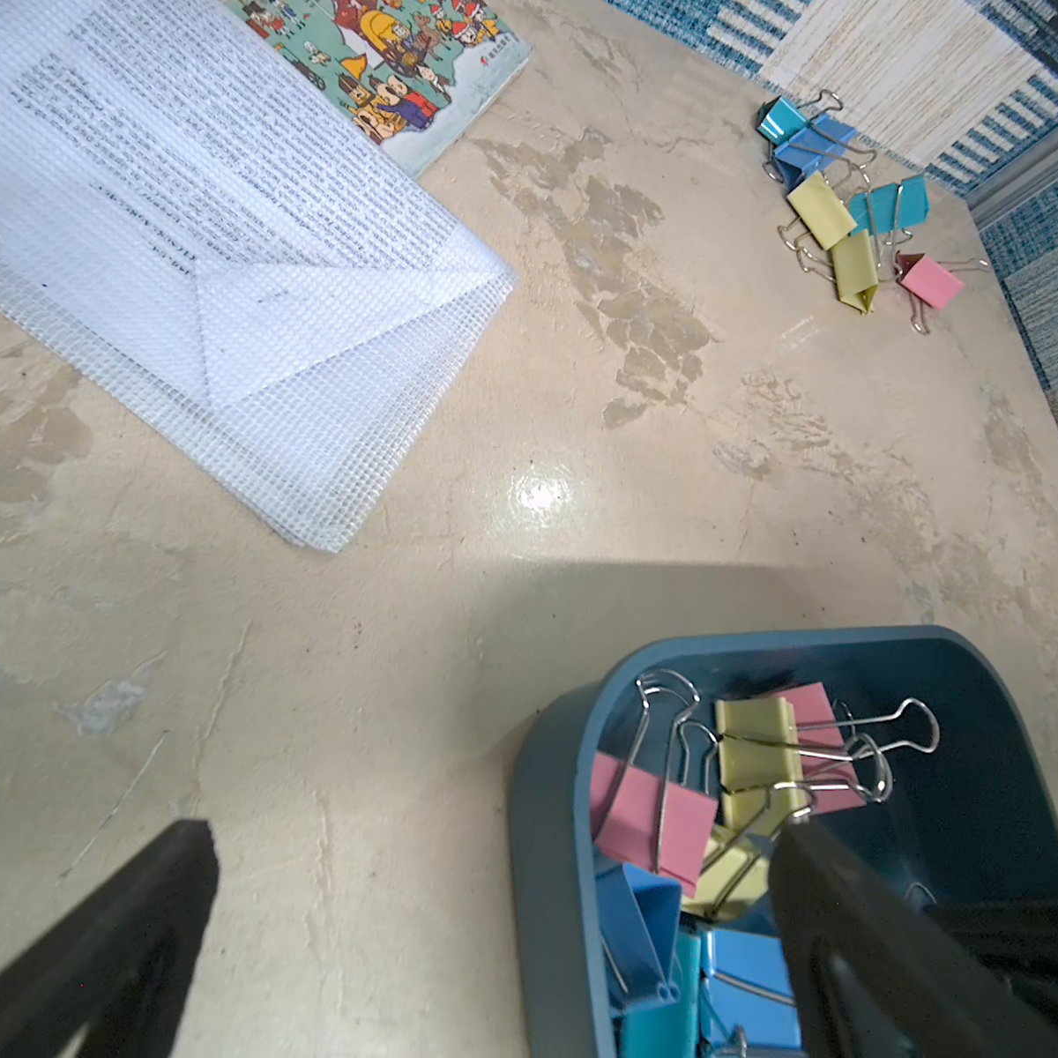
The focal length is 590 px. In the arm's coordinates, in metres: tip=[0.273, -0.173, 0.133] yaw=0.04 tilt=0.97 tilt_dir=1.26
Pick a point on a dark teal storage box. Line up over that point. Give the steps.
Dark teal storage box: at (965, 835)
Going straight down, the gripper lands at: (342, 825)
Offset right in the image: about 0.290 m
Offset up in the image: about -0.010 m
Image right, in the arm's axes = (cos(yaw), sin(yaw)) = (cos(0.04), sin(0.04)) = (0.999, 0.040)
Image up, in the arm's axes = (-sin(yaw), cos(yaw)) = (-0.040, 0.999)
Move = offset right * image right + offset up * image up = 0.290 * (0.999, 0.040) + (-0.010) * (-0.040, 0.999) = (0.290, 0.002) m
Goal = tip + move = (0.273, -0.173) + (0.290, 0.002) = (0.563, -0.171) m
Length of the move = sqrt(0.290^2 + 0.002^2) = 0.290 m
Lined up to begin with (within 0.02 m)? 0.290 >= 0.02, so no
